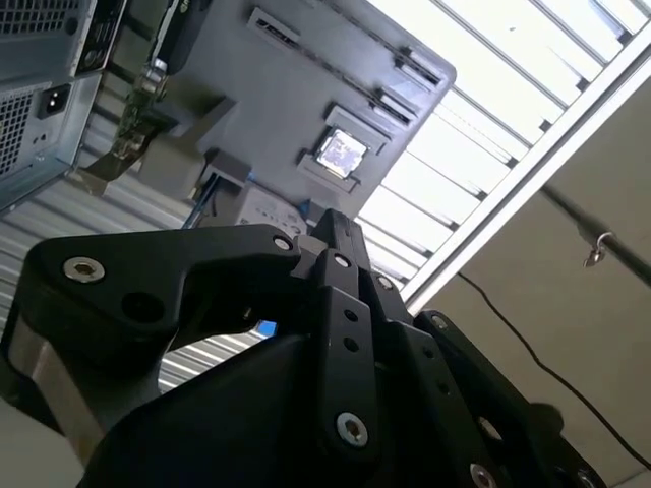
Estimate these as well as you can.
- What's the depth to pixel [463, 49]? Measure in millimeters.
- Approx. 317 mm
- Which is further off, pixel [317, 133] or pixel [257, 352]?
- Pixel [317, 133]
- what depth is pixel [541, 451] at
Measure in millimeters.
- Approx. 80 mm
